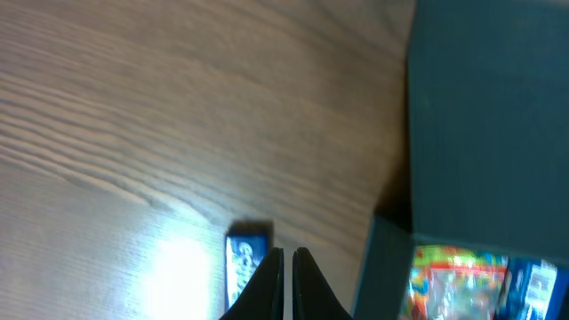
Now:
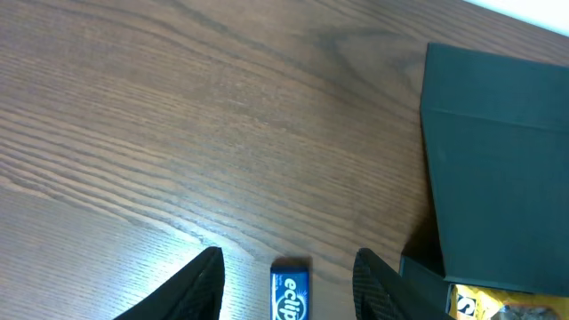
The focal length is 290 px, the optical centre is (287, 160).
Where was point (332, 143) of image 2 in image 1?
[298, 94]
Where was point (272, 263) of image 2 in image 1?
[228, 226]
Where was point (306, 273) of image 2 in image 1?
[264, 237]
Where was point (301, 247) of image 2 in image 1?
[261, 210]
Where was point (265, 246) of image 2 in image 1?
[220, 208]
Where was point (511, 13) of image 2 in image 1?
out of view
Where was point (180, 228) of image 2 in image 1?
[125, 187]
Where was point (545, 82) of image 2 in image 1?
[550, 25]
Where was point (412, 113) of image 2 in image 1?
[391, 61]
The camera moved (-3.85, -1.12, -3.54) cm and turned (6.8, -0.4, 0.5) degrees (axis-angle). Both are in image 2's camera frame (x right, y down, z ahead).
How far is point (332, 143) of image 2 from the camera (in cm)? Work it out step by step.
In image 1: (298, 94)
Lens distortion: small
Corrected for the turn = (298, 94) rotated by (-6.8, 0.4, -0.5) degrees = (299, 129)
Parallax in x = 299 - 332 = -33 px
Pixels from centre = 299 - 287 = 12 px
Depth = (focal length * move right - pixels from centre * move ahead) / parallax = (290 * (-3.85) - 12 * (-3.54)) / (-33) = (-1116.5 - (-42.48)) / (-33) = -1074.02 / (-33) = 32.5 cm
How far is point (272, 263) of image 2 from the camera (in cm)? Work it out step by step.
In image 1: (228, 226)
Lens distortion: small
Corrected for the turn = (228, 226) rotated by (-6.8, 0.4, -0.5) degrees = (229, 264)
Parallax in x = 229 - 272 = -43 px
Pixels from centre = 229 - 287 = -58 px
Depth = (focal length * move right - pixels from centre * move ahead) / parallax = (290 * (-3.85) - (-58) * (-3.54)) / (-43) = (-1116.5 - 205.32) / (-43) = -1321.82 / (-43) = 30.7 cm
